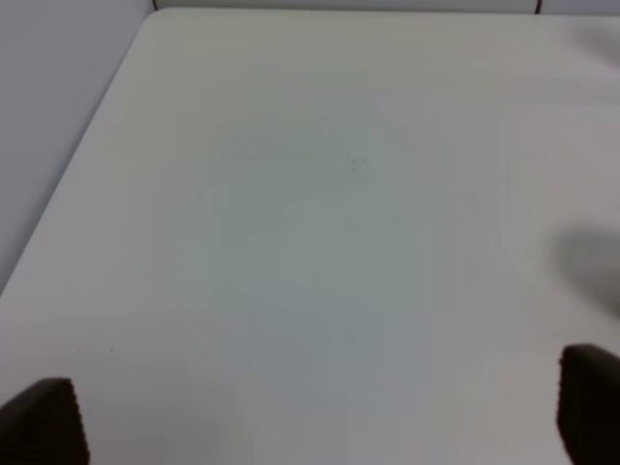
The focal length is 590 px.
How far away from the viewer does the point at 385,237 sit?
17.56 inches

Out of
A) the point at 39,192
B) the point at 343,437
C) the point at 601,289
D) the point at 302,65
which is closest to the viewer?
the point at 343,437

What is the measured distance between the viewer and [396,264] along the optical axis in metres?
0.430

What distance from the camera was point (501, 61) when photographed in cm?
58.3

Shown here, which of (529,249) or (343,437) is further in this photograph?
(529,249)

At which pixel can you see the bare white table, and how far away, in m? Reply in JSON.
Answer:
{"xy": [320, 193], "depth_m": 0.477}

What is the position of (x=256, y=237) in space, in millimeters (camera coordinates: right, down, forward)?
(-40, 7, 449)

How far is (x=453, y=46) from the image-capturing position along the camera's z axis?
60.2 centimetres

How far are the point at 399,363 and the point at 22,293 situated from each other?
0.268m

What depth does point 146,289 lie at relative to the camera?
0.422 metres

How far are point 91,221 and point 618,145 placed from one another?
1.437ft

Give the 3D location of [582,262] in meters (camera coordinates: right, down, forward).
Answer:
(0.197, 0.024, 0.428)

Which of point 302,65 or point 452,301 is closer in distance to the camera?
point 452,301

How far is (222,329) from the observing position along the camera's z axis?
1.310ft

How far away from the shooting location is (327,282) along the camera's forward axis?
0.422 meters

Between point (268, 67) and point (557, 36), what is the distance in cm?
29.6

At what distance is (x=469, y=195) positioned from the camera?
0.472m

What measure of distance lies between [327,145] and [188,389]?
24.1 centimetres
